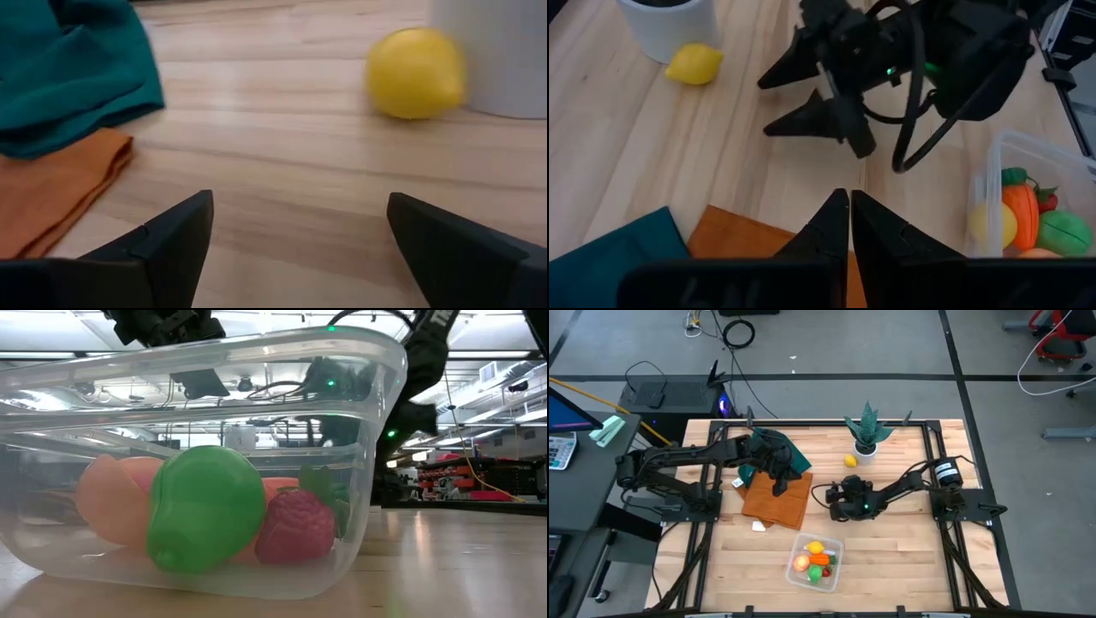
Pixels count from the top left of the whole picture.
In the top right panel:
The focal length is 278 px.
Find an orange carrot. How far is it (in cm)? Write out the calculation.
Location: (1024, 204)
Edges: (1011, 168), (1032, 247)
Size in the image = √((1032 - 1011)² + (247 - 168)²) = 82 px
Real size ≈ 8.7 cm
Depth = focal length × real size / size in the image = 278 × 8.7 / 82 = 29.5 cm
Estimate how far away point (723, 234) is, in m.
0.25
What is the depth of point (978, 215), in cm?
30.7
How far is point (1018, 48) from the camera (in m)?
0.19
